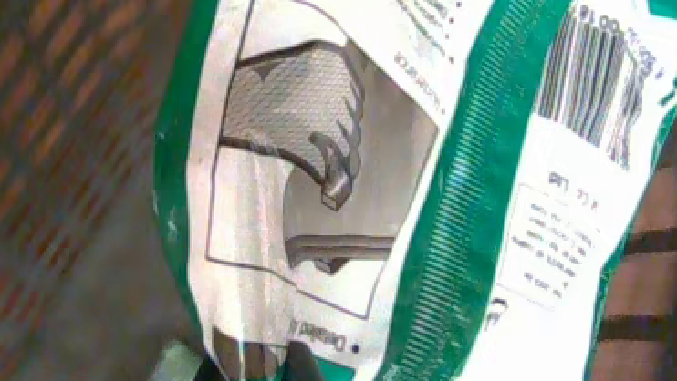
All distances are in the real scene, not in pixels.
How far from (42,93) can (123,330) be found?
0.190 meters

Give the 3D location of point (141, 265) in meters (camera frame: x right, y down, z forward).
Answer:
(-0.130, 0.049, 0.379)

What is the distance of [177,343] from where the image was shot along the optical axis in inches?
14.70

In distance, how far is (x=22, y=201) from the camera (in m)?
0.259

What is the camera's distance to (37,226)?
0.931 ft

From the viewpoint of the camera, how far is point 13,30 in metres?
0.195

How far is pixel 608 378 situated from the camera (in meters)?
0.249

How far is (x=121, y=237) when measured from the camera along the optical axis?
37.7cm

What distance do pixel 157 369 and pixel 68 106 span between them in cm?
18.9

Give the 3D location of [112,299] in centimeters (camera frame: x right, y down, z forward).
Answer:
(-14.6, 7.1, 37.0)

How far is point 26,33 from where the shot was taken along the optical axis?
20.2 cm

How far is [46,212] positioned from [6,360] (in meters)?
0.104

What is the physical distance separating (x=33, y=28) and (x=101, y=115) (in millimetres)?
81

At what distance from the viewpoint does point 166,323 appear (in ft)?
1.232

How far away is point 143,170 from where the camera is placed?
0.377 meters

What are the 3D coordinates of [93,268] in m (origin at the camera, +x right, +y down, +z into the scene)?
(-0.157, 0.051, 0.366)
